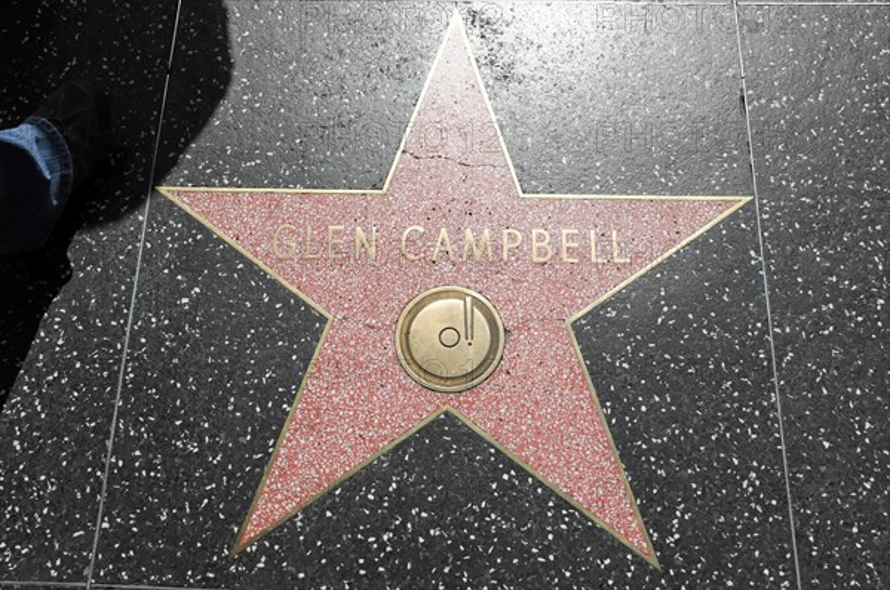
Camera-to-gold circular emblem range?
I'd say 4.6 ft.
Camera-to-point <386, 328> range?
I'd say 4.7 ft.
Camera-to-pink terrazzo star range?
I'd say 4.7 ft.
